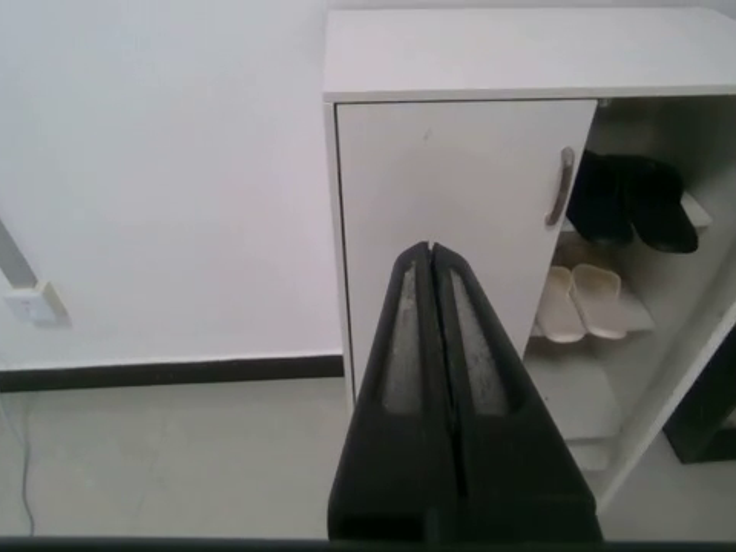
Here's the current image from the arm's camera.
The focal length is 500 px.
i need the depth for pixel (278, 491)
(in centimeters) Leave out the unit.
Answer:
100.7
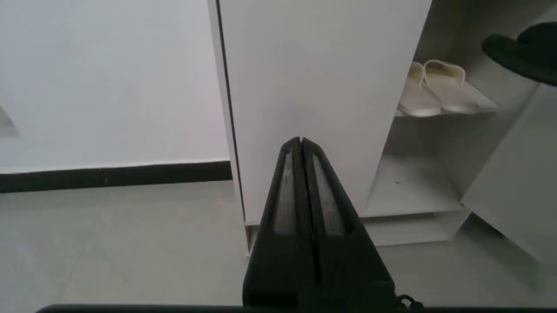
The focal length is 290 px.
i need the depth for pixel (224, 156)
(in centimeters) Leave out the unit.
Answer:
82.3
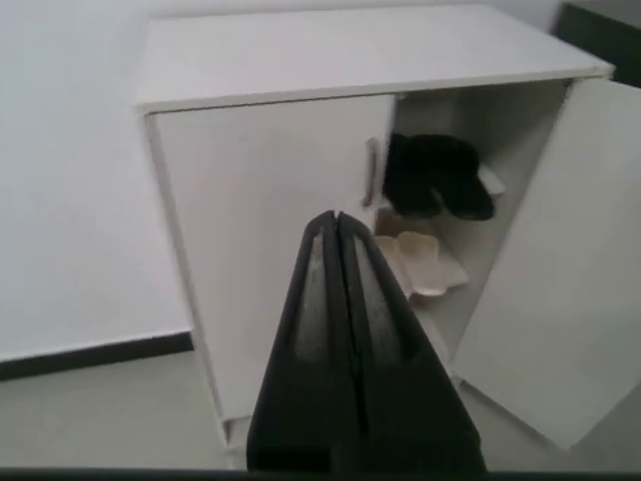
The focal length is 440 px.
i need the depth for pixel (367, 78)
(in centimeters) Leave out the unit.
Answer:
45.5
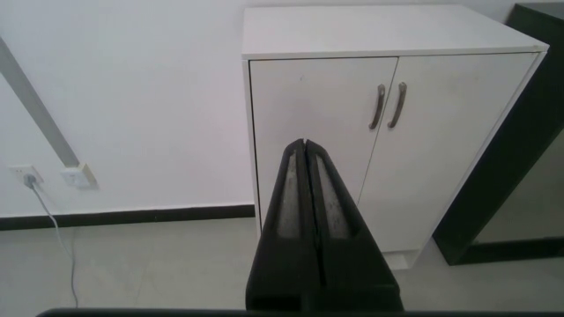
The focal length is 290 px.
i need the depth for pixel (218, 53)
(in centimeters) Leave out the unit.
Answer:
73.7
